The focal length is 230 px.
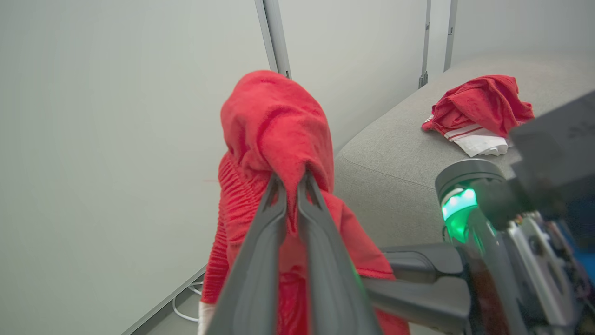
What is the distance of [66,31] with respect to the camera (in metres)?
0.352

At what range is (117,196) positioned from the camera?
1.531ft

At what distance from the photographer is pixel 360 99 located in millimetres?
1008

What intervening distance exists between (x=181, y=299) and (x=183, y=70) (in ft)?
2.106

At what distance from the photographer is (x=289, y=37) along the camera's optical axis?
66.7 centimetres

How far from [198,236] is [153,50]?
0.469 m

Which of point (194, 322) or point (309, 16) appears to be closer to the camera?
point (194, 322)

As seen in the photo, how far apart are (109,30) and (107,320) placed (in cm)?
64.0

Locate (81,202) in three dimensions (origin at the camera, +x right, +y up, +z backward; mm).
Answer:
(-422, -85, -424)

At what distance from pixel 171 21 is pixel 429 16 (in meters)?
1.396

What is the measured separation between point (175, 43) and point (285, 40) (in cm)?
31.3

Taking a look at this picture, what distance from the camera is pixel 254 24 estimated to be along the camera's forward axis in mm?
583

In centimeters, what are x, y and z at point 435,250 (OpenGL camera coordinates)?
(7.3, -4.9, -11.8)

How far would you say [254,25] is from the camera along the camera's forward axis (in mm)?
582

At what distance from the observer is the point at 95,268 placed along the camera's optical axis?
466mm

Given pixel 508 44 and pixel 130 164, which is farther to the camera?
pixel 508 44

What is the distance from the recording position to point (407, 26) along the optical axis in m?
1.121

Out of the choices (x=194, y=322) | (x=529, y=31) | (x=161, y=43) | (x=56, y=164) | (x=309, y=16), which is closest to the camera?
(x=56, y=164)

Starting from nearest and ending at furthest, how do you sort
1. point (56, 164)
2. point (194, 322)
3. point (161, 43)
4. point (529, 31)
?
point (56, 164) < point (161, 43) < point (194, 322) < point (529, 31)

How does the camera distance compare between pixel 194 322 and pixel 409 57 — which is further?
pixel 409 57

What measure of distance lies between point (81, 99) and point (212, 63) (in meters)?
0.265

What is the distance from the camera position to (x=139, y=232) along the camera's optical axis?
514 millimetres

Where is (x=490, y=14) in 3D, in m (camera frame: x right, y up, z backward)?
(0.938, 0.702, -1.043)
